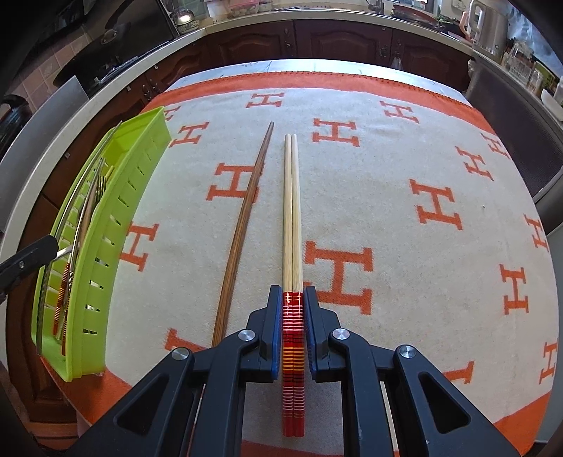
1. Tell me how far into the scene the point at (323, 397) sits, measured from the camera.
about 0.102 m
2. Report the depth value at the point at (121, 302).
about 0.136 m
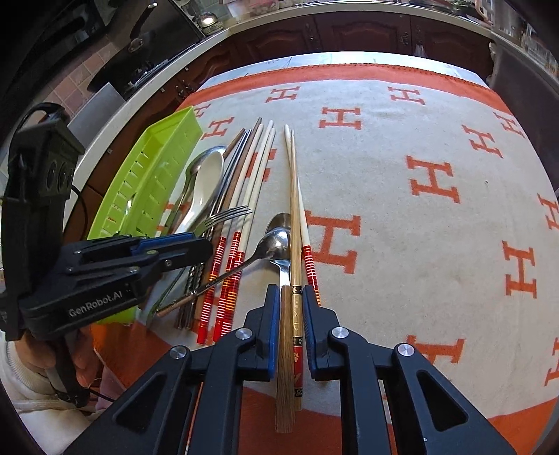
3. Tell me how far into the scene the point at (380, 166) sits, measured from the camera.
about 0.168 m
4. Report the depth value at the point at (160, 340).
about 0.157 m
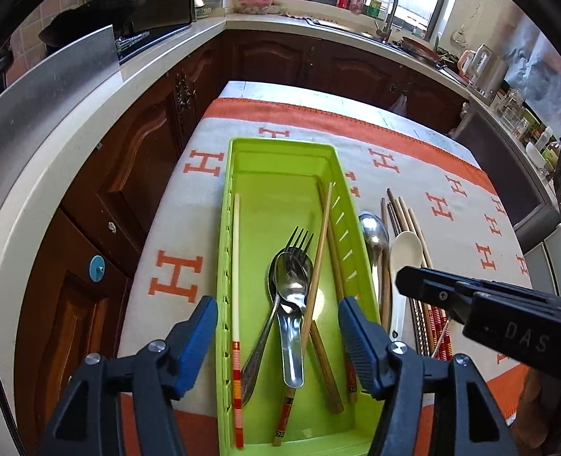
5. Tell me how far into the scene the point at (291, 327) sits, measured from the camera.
about 0.167 m
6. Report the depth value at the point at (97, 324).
about 0.240 m
